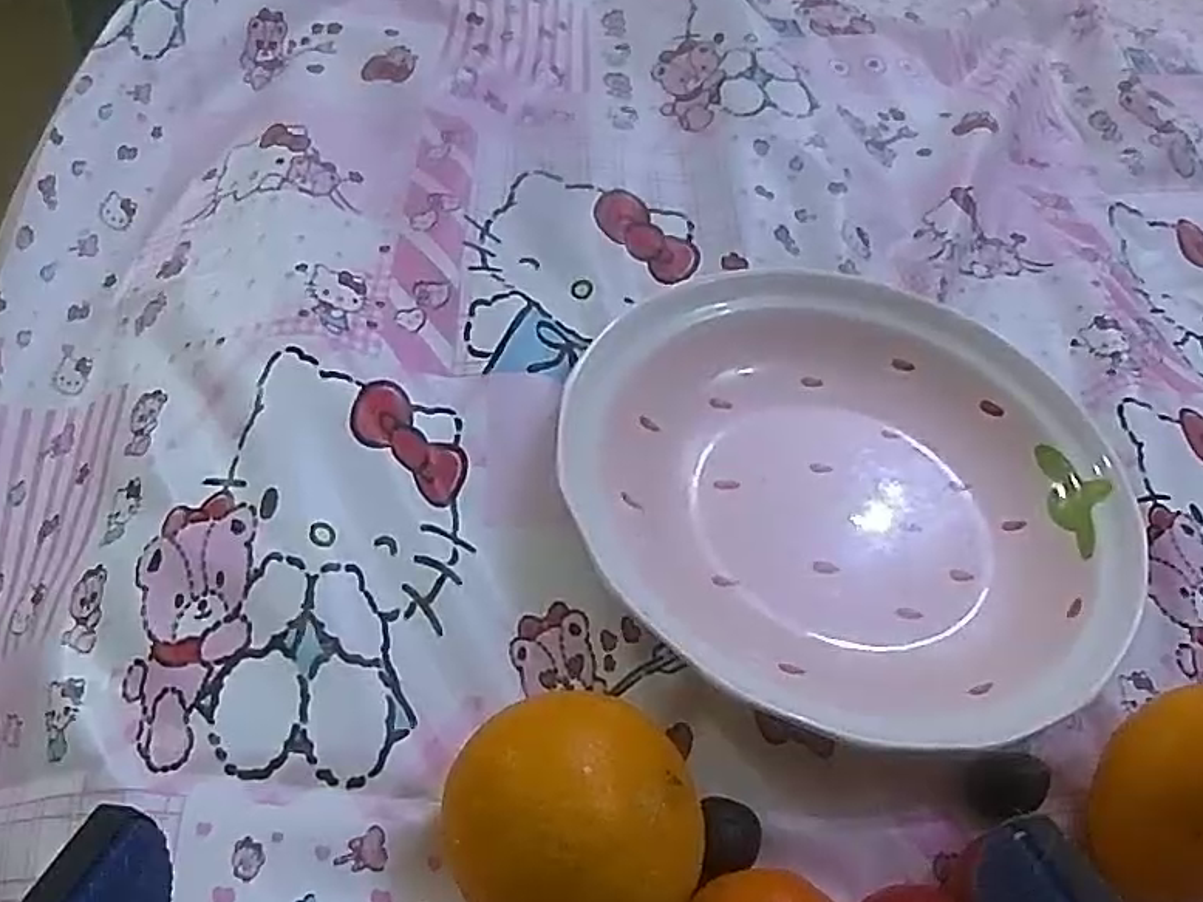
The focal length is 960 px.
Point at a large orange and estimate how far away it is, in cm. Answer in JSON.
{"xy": [574, 826], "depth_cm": 18.7}
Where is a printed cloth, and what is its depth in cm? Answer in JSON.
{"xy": [288, 297], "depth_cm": 30.4}
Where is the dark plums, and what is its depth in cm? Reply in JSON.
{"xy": [729, 834], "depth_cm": 22.7}
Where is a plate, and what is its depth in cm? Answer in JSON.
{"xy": [852, 545], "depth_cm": 30.0}
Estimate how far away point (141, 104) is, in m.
0.36
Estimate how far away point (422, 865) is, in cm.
21.4
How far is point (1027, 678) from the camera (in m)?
0.25
